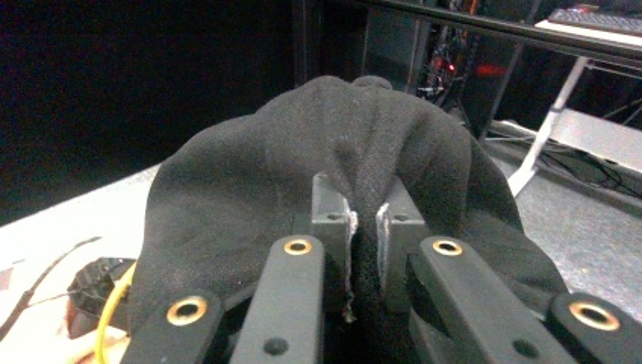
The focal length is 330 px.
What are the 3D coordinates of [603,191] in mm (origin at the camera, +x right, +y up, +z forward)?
(1361, -49, 1570)

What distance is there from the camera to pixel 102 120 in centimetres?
112.2

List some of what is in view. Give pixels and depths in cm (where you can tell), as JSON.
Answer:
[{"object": "grey floor", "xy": [598, 235], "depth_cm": 134.7}, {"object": "white stand leg", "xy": [548, 129], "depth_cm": 141.5}, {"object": "black hat", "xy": [250, 190]}, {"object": "thin yellow wire", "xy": [105, 317]}]

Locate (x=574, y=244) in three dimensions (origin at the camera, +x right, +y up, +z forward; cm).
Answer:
(101.7, -25.3, 130.7)

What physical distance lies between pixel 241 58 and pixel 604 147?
1.550 m

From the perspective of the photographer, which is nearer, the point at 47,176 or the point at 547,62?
the point at 47,176

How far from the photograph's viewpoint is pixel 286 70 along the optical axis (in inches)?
62.32

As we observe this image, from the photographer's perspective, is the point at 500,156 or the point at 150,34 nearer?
the point at 150,34

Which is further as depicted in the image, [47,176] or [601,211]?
[601,211]

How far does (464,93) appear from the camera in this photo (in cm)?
196.8

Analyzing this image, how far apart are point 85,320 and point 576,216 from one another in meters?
1.751

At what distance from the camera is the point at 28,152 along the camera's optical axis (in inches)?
39.83

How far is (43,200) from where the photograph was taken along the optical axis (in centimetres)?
112.7

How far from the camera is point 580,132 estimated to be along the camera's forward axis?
1.372 meters

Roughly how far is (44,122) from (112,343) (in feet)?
3.047

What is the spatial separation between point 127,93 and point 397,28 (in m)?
1.059

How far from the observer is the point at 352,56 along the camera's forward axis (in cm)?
146.6

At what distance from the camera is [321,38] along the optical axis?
152.6 centimetres
